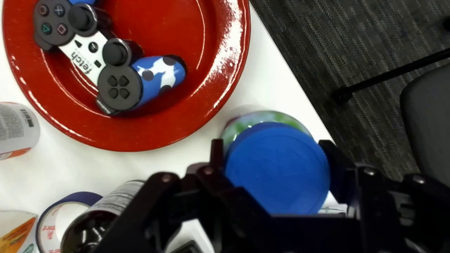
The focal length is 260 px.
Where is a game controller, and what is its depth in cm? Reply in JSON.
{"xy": [130, 77], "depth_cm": 24.2}
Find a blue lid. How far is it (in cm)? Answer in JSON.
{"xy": [277, 162], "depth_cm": 13.8}
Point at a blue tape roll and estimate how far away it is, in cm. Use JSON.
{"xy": [86, 199], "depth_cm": 29.4}
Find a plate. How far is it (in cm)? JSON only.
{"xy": [195, 29], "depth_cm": 27.9}
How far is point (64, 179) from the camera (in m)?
0.307
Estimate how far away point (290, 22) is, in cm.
103.3
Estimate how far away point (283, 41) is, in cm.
103.9
